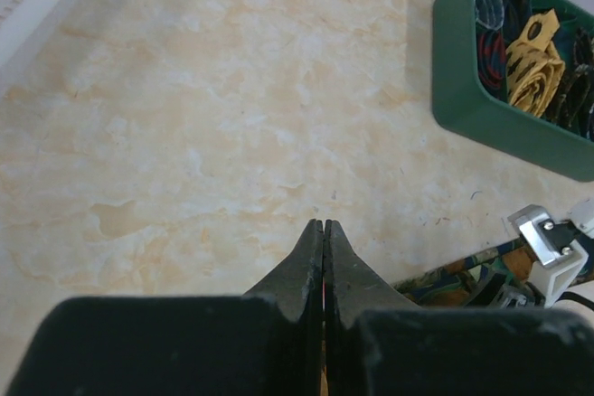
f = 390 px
Is the separation between the white basket at (4, 2) and the tool tip below 61 cm? (Y/N) Y
